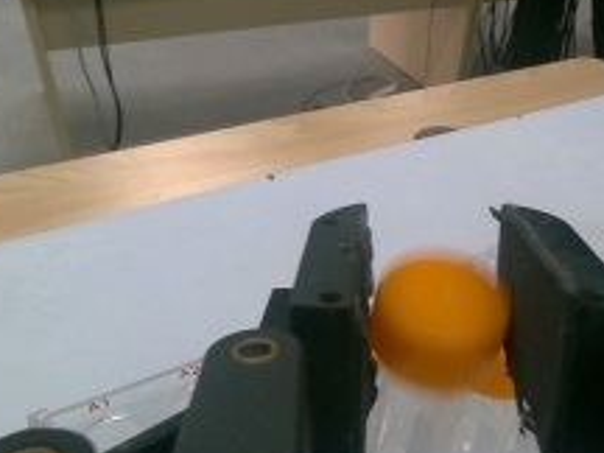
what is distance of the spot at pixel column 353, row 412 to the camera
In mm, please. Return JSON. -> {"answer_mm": 80}
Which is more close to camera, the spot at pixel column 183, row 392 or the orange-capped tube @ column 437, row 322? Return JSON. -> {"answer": "orange-capped tube @ column 437, row 322"}
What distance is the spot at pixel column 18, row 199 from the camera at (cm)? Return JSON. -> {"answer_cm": 39.1}
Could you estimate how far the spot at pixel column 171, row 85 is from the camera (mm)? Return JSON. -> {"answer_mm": 2082}
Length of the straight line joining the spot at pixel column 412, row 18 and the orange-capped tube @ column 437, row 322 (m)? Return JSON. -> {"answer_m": 2.103}
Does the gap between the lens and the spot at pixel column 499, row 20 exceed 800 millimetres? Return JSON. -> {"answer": true}
